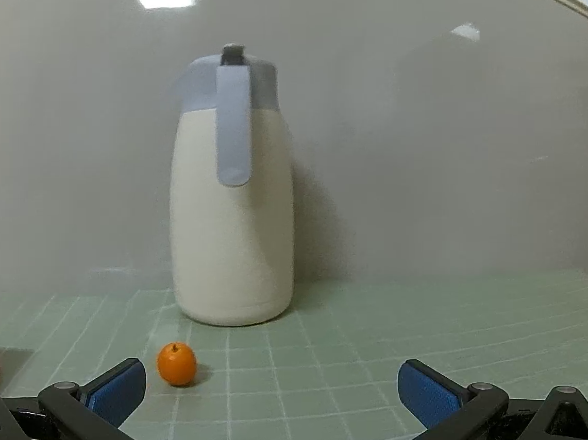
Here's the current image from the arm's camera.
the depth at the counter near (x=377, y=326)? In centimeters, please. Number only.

37.5

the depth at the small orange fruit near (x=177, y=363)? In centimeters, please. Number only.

26.4

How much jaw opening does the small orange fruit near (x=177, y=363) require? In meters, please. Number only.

0.031

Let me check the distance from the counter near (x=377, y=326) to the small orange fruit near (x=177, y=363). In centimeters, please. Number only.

20.6

